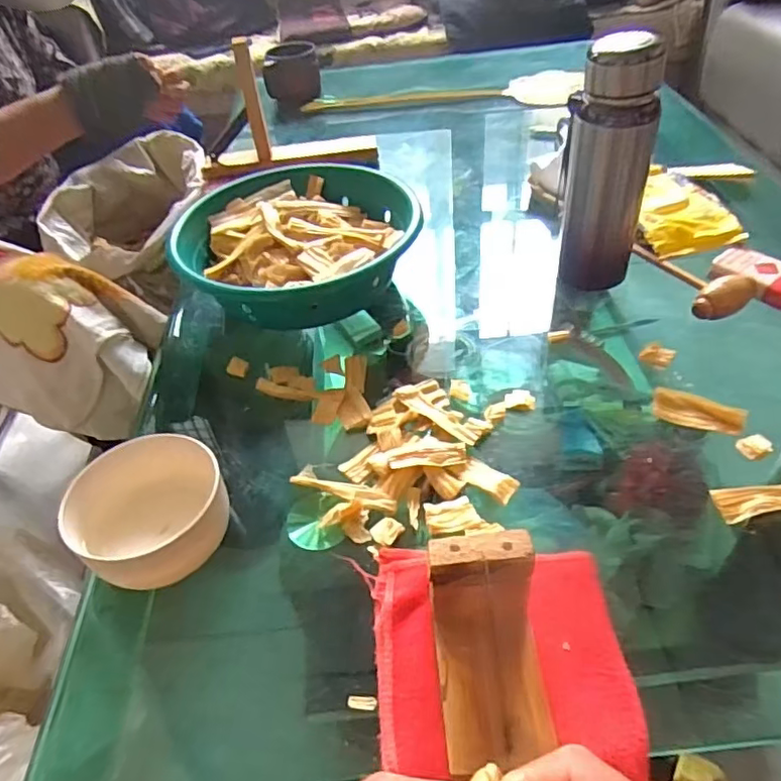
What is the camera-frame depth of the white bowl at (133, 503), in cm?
45.3
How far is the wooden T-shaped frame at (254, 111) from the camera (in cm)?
91.5
